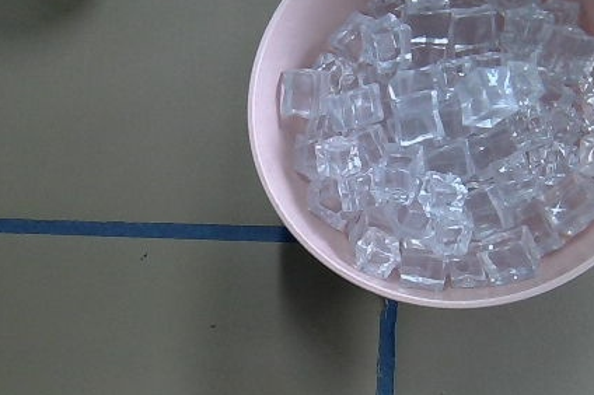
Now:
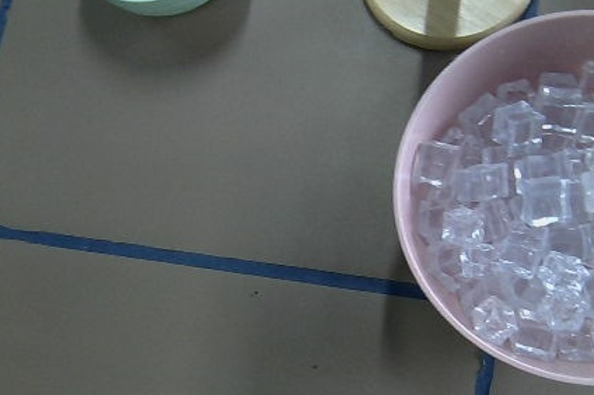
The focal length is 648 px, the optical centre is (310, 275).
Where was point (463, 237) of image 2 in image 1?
[337, 168]
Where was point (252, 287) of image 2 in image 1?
[142, 250]
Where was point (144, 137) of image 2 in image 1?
[16, 104]
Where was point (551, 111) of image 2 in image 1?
[417, 20]
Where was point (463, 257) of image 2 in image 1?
[340, 189]
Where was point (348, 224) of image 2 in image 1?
[235, 172]
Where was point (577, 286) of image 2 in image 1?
[459, 206]
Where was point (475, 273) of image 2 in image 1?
[354, 206]
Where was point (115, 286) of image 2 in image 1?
[0, 264]
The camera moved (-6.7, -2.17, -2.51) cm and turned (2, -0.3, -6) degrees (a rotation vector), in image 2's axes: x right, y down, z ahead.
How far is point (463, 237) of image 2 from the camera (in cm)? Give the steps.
Match in image 1: (337, 168)
Lens distortion: small
Without the rotation = (337, 168) rotated by (-2, 0.3, 6) degrees = (350, 195)
Shift in x = 350 - 463 = -113 px
Pixels from centre = 350 - 310 = 40 px
Depth = (focal length * move right - pixels from centre * move ahead) / shift = (648 * (-6.7) - 40 * (-2.51)) / (-113) = (-4341.6 - (-100.4)) / (-113) = -4241.2 / (-113) = 37.5 cm
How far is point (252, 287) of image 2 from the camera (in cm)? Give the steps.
Match in image 1: (142, 250)
Lens distortion: small
Without the rotation = (142, 250) rotated by (-2, 0.3, 6) degrees = (148, 255)
Shift in x = 148 - 252 = -104 px
Pixels from centre = 148 - 310 = -162 px
Depth = (focal length * move right - pixels from centre * move ahead) / shift = (648 * (-6.7) - (-162) * (-2.51)) / (-104) = (-4341.6 - 406.62) / (-104) = -4748.22 / (-104) = 45.7 cm
